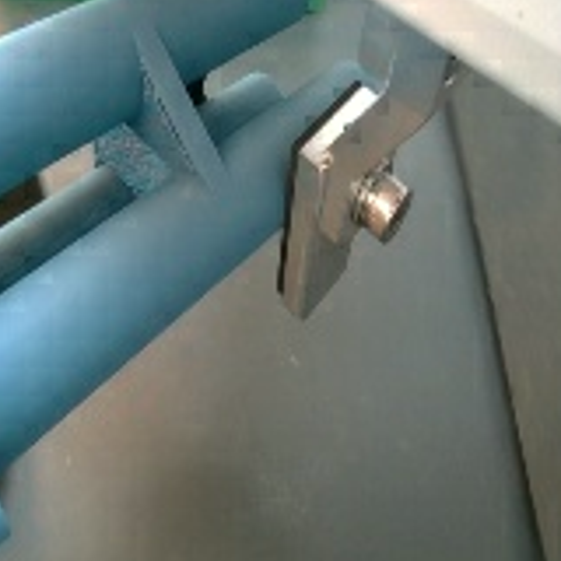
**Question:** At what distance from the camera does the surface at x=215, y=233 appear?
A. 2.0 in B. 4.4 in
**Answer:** B. 4.4 in

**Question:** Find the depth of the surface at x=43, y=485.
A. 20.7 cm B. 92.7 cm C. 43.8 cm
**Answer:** A. 20.7 cm

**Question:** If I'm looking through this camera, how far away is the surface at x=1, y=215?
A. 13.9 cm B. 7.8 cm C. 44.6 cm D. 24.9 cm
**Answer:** D. 24.9 cm

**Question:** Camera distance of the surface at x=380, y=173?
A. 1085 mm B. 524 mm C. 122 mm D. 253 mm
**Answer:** C. 122 mm

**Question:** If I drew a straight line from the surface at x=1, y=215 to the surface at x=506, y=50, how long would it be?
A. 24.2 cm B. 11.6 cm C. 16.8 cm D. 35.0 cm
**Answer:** A. 24.2 cm

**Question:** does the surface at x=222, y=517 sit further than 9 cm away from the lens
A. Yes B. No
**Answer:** A. Yes

